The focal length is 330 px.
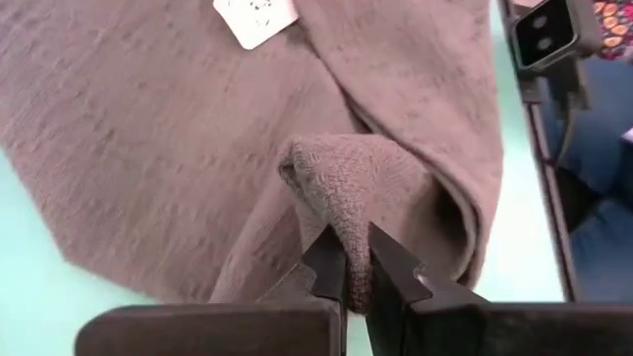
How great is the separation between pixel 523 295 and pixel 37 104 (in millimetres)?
305

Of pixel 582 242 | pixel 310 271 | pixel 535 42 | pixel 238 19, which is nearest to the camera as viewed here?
pixel 310 271

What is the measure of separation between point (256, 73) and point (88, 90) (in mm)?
87

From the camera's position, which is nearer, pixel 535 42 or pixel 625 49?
pixel 535 42

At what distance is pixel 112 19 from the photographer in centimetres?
18.0

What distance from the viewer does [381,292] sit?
0.239ft

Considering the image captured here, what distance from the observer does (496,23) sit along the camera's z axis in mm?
278

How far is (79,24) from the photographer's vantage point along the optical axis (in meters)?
0.174

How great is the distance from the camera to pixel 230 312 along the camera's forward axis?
3.5 cm

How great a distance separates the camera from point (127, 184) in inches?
6.32

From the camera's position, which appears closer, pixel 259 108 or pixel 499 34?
pixel 259 108

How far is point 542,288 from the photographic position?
0.227 m

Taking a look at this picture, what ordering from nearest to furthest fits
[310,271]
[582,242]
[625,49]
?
[310,271]
[582,242]
[625,49]

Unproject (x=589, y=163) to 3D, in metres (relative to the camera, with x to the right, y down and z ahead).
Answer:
(0.475, -0.026, 0.559)

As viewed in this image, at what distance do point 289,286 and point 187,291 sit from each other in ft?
0.364

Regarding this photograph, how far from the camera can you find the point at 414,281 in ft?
0.215

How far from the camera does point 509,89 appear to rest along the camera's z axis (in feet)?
0.866

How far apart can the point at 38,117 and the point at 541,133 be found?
33.2cm

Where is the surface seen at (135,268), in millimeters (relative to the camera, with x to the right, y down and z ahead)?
(-83, 42, 152)

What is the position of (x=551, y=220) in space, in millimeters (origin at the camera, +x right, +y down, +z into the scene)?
(179, 32, 246)

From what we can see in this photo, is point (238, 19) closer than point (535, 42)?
Yes

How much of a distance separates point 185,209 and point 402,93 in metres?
0.140
